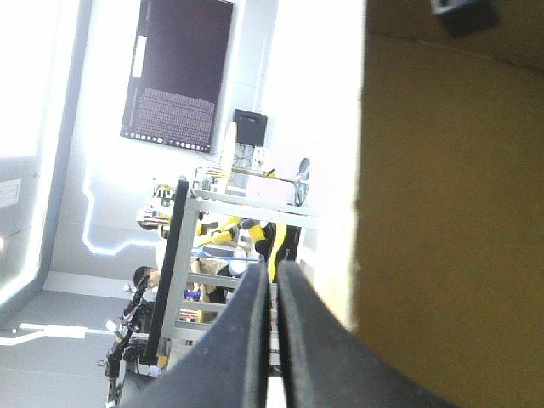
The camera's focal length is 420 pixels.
- So how far away from us is the spot at (85,112) in this picture?
- 20.0 ft.
- the depth at the spot at (172,133)?
- 20.2 ft.
- For this image, determine the depth of the spot at (107,218).
- 20.4 ft.
- How far into the scene is the spot at (107,214), counting from the camera?
- 20.4 ft.
- So how far away from us is the spot at (119,188) in this picture?
- 20.4 ft.
- Tell me how far into the scene the spot at (99,34) sits, measured from the camera.
- 19.9 ft.
- How far would I have to move to get from the spot at (172,133) to the spot at (99,34) in a straight line?
- 5.7 ft.
